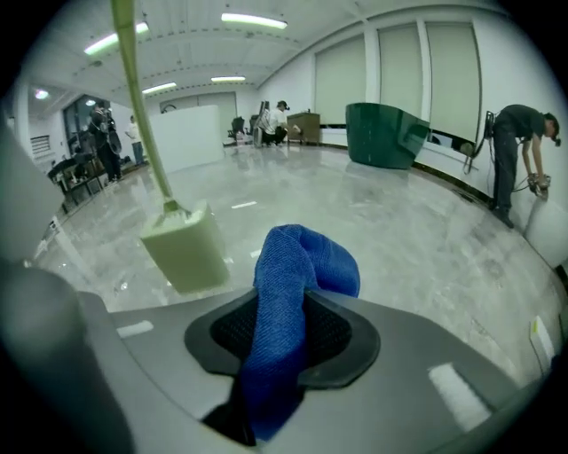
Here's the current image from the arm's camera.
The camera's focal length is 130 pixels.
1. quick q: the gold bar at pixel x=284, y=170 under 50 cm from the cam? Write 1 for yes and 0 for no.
no gold bar visible
